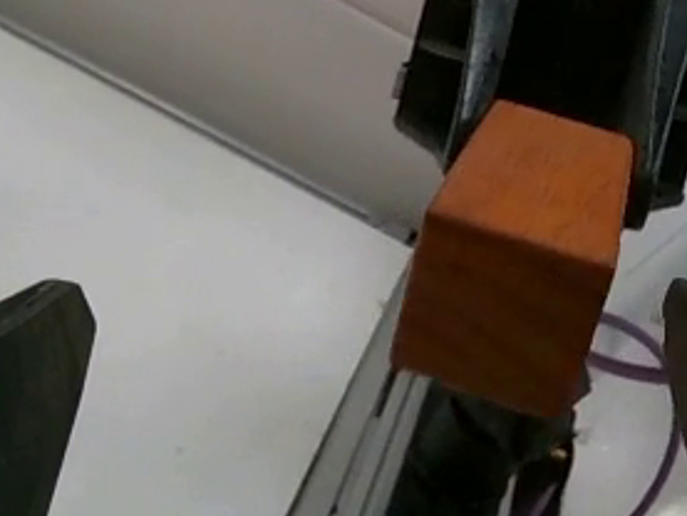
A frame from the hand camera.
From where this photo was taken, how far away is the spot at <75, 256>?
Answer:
0.674 meters.
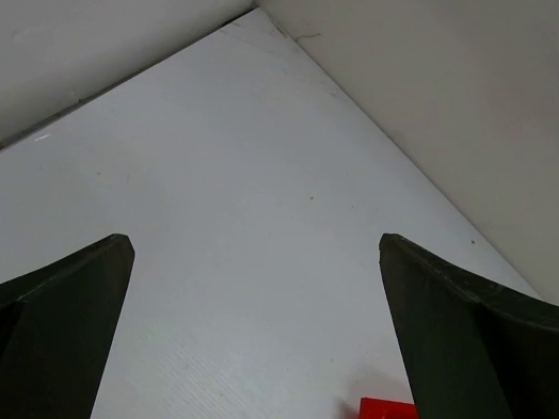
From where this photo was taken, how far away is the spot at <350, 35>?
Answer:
0.682 meters.
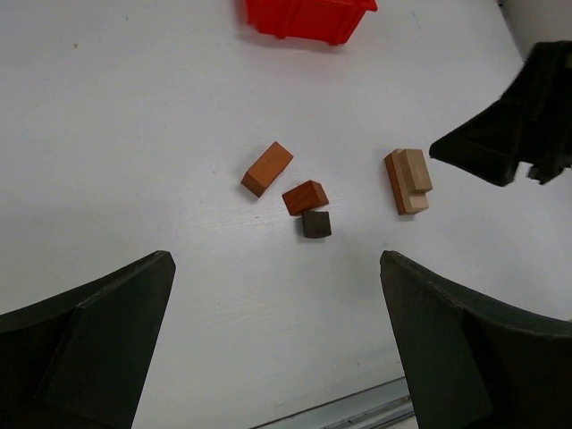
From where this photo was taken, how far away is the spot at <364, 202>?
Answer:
0.472 meters.
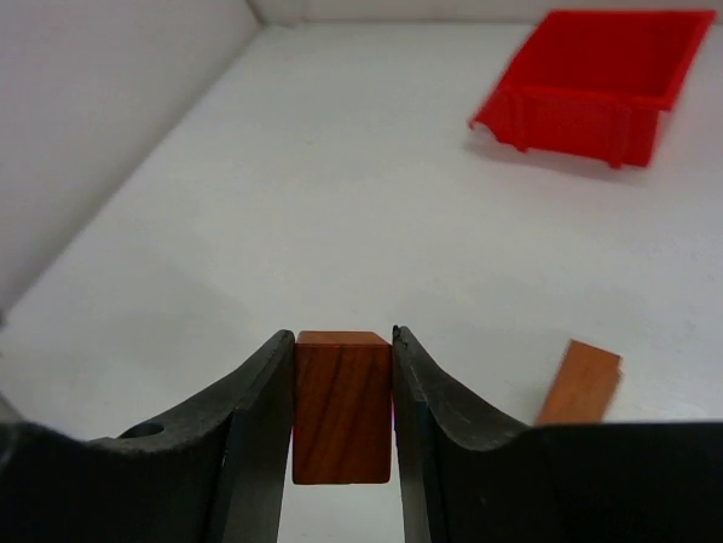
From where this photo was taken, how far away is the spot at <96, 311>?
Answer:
0.577 meters.
